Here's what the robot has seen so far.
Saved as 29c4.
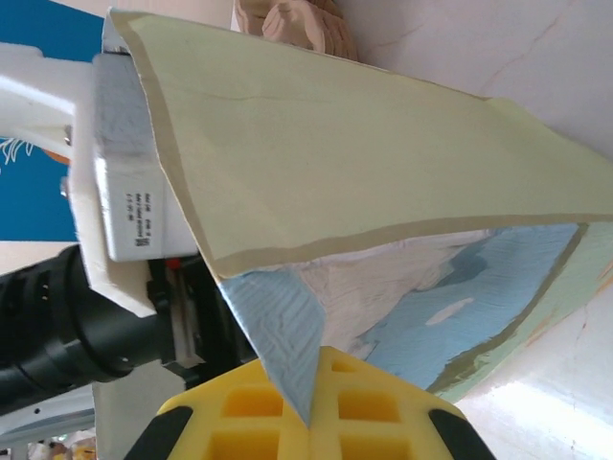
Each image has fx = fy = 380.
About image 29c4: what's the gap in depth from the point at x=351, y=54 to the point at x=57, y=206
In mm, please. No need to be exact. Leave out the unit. 312
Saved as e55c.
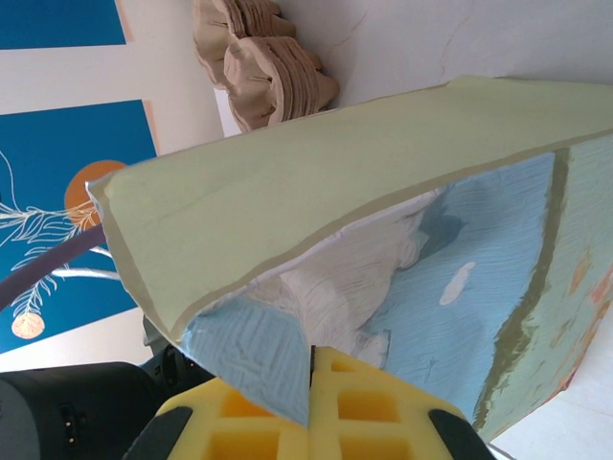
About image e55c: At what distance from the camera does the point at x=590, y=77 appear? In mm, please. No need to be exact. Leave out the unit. 216
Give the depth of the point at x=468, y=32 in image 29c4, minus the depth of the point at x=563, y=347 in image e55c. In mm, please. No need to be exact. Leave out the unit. 99
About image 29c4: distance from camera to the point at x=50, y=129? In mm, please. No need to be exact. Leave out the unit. 102
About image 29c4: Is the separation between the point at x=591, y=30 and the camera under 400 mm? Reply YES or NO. YES.
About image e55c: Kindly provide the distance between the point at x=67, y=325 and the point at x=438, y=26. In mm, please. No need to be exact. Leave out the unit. 792
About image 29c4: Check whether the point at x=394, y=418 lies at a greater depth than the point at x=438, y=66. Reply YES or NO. NO.
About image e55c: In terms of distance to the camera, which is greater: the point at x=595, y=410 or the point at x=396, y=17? point at x=396, y=17
